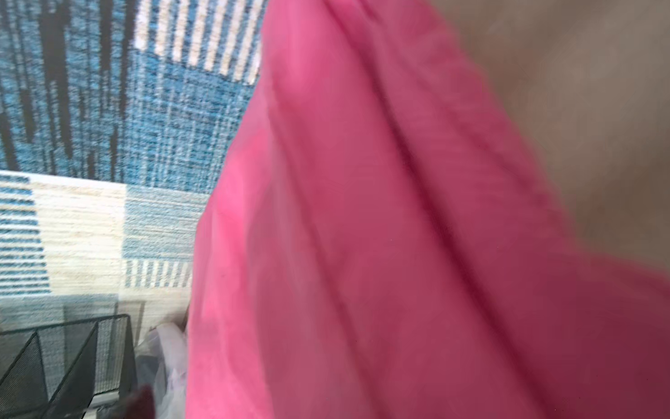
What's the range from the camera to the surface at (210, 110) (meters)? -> Estimated at 0.299 meters.
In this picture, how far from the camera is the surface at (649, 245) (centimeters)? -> I'd estimate 8.8 centimeters.
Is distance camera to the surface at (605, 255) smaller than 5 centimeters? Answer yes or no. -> no
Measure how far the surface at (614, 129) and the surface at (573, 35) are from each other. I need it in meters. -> About 0.030 meters apart.
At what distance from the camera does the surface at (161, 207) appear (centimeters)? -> It's roughly 35.3 centimeters from the lens.
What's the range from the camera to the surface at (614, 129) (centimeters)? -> 9.5 centimeters, roughly.
